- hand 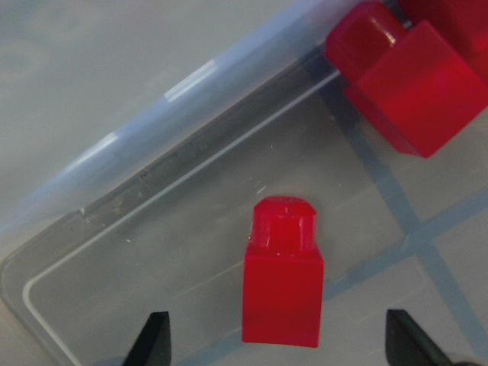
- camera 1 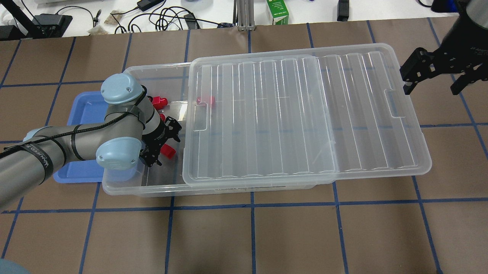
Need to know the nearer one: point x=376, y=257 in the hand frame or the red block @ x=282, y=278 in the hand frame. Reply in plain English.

Comparing point x=376, y=257 in the hand frame and the red block @ x=282, y=278 in the hand frame, the smaller distance from the camera belongs to the red block @ x=282, y=278 in the hand frame.

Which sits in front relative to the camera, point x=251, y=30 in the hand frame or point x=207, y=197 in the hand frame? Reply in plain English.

Of point x=251, y=30 in the hand frame and point x=207, y=197 in the hand frame, the lower depth value goes to point x=251, y=30 in the hand frame.

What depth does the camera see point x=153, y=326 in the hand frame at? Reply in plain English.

The image puts point x=153, y=326 in the hand frame at a depth of 0.126 metres.

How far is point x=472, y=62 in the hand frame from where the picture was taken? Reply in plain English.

Measured from the camera, point x=472, y=62 in the hand frame is 0.127 metres away.

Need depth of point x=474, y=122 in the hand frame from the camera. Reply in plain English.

Point x=474, y=122 in the hand frame is at a depth of 0.157 metres.

